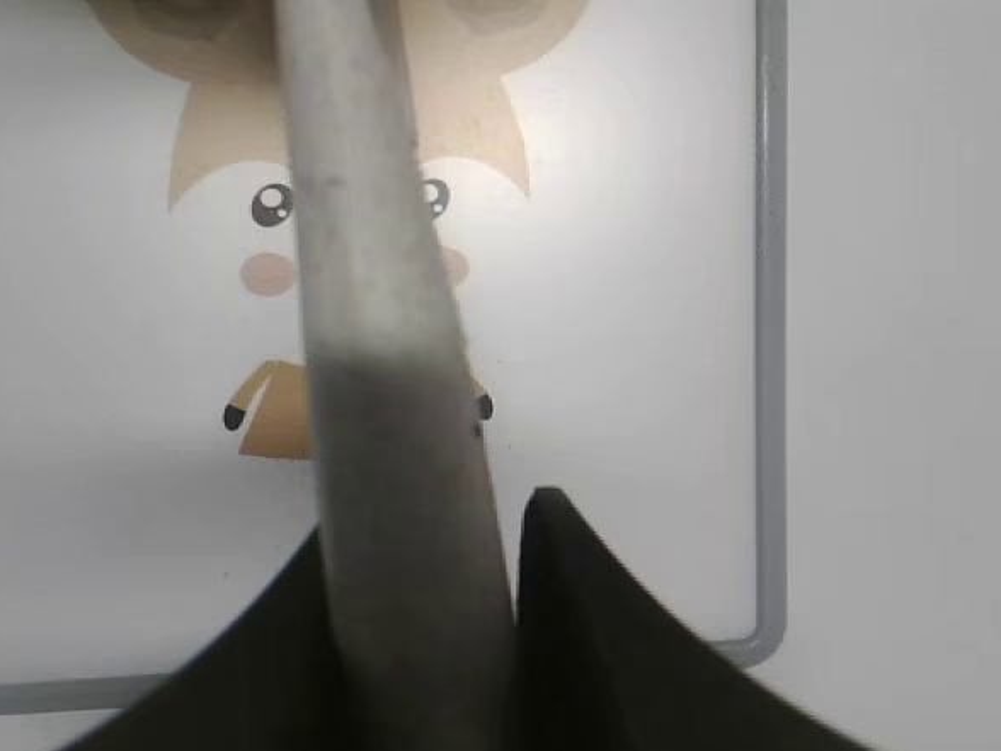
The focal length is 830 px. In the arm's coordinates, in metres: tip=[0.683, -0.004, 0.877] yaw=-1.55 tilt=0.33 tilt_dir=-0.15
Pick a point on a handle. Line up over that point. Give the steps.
Handle: pixel (380, 377)
Where the gripper would land: (452, 553)
Offset right in the image ~ -0.009 m
Offset up in the image ~ 0.029 m
Image right, in the arm's axes = (cos(yaw), sin(yaw)) = (cos(-1.55), sin(-1.55)) = (0.021, -1.000)
Image up, in the arm's axes = (-sin(yaw), cos(yaw)) = (1.000, 0.021)
Move = offset right * image right + offset up * image up = -0.009 * (0.021, -1.000) + 0.029 * (1.000, 0.021) = (0.029, 0.010) m
New position = tip + move = (0.683, -0.004) + (0.029, 0.010) = (0.712, 0.006) m
Length of the move = sqrt(0.029**2 + 0.010**2) = 0.031 m
Lined up to begin with (within 0.02 m)? 0.031 >= 0.02, so no
